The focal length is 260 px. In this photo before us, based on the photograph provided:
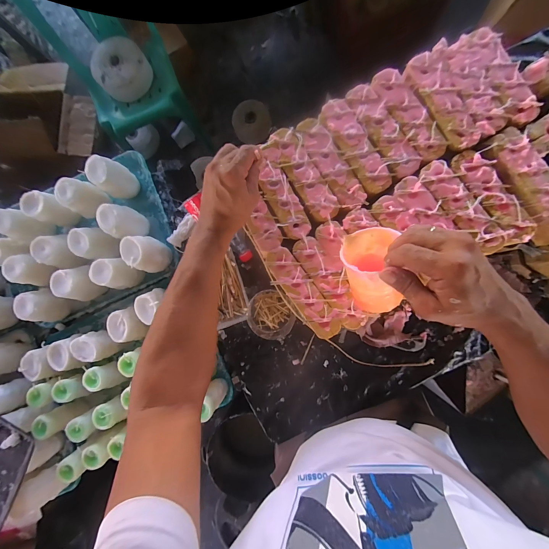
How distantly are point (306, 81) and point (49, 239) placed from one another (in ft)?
4.762

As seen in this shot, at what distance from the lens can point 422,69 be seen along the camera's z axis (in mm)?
400

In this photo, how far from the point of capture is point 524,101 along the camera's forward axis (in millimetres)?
383

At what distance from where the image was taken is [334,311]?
40.0 cm

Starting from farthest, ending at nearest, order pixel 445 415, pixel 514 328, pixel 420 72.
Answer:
1. pixel 445 415
2. pixel 420 72
3. pixel 514 328

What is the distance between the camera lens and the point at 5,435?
58.7 cm

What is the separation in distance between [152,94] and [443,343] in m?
1.352

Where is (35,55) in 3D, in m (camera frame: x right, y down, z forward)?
(-1.309, -1.196, 1.407)

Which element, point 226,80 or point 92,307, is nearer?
point 92,307

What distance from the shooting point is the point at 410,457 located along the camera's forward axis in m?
0.297

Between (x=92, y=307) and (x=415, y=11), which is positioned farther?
(x=415, y=11)

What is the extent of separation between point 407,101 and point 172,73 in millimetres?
1053

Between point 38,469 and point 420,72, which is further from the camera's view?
point 38,469

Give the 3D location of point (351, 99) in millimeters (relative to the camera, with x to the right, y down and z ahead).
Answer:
(121, -274, 402)

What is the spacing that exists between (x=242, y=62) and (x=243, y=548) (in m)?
1.795

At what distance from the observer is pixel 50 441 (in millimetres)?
625

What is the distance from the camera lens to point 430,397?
135.3cm

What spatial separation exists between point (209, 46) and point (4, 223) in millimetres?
1306

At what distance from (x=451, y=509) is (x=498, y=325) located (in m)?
0.172

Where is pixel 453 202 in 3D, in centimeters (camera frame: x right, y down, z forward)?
(27.1, -10.9, 38.9)

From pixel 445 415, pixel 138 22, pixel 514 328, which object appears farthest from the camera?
pixel 445 415

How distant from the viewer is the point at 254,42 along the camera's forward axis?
1358 mm

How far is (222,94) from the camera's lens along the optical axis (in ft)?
4.641
